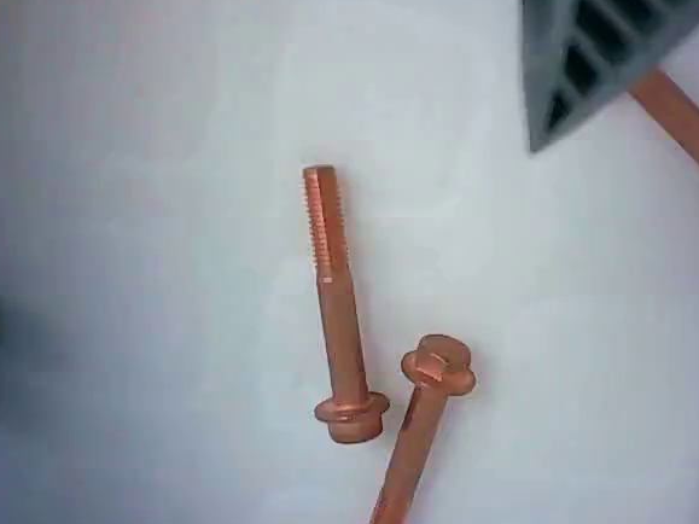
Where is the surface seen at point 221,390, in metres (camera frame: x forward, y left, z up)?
(0.215, 0.051, -0.051)

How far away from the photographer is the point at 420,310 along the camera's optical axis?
21.2 cm

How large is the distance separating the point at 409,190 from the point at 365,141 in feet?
0.081

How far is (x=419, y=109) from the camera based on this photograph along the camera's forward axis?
203mm

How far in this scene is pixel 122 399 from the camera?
0.214m

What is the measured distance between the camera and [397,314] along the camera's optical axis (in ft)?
0.699

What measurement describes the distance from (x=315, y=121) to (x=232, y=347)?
0.093 m

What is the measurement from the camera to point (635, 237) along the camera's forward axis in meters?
0.204

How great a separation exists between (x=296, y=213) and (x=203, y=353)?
0.066 meters

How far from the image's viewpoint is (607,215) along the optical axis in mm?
205

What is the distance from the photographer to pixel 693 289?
203mm

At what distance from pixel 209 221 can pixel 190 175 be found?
0.064 feet

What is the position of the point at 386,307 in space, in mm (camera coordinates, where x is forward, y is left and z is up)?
(213, -15, -18)

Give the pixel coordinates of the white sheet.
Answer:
[133,269]

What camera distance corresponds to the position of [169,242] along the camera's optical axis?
214mm
